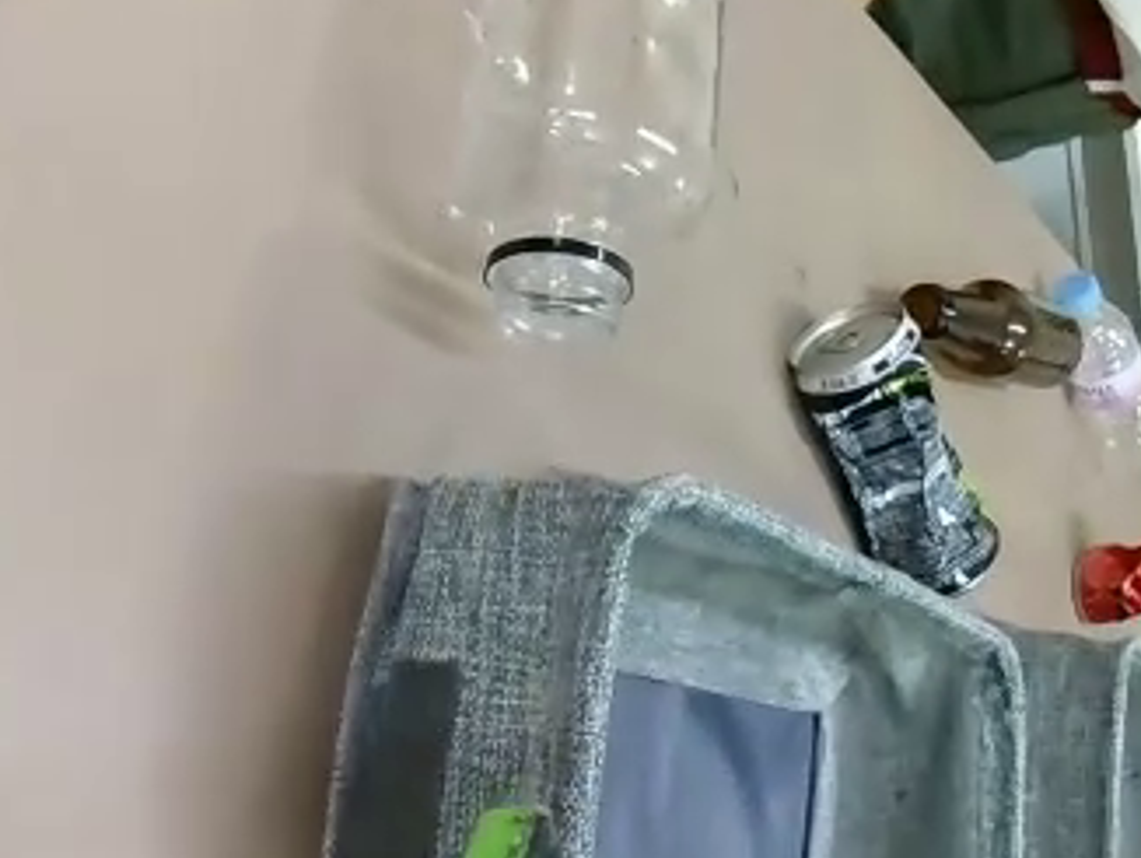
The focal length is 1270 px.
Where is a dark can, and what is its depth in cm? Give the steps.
Location: (855, 369)
Endpoints: (843, 475), (943, 435)
Apparent size = √((943 - 843)² + (475 - 435)²) = 108 px
Physical size ≈ 4.7 cm
Depth = focal length · physical size / apparent size = 1270 · 4.7 / 108 = 55.3 cm
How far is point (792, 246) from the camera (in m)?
0.549
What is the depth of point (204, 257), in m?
0.294
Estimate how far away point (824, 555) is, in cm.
35.1
